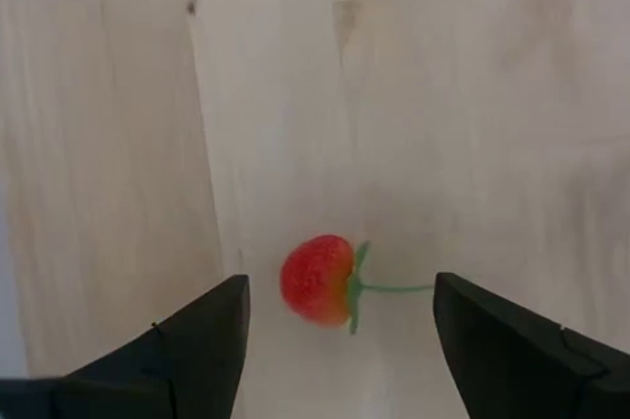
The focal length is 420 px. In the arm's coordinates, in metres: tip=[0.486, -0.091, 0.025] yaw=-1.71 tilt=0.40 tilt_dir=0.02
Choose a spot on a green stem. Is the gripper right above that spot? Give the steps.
Green stem: at (396, 289)
Going straight down, the gripper lands at: (339, 283)
Gap right in the image ≈ 0.019 m
Gap up in the image ≈ -0.003 m
Image right, in the arm's axes = (cos(yaw), sin(yaw)) = (cos(-1.71), sin(-1.71)) = (-0.139, -0.990)
Image up, in the arm's axes = (-sin(yaw), cos(yaw)) = (0.990, -0.139)
Move = gap right * image right + gap up * image up = 0.019 * (-0.139, -0.990) + (-0.003) * (0.990, -0.139) = (-0.006, -0.018) m
Goal = tip + move = (0.486, -0.091) + (-0.006, -0.018) = (0.480, -0.109) m
Length of the move = sqrt((-0.006)^2 + (-0.018)^2) = 0.019 m
Lined up (within 0.02 m)? 0.019 < 0.02, so yes
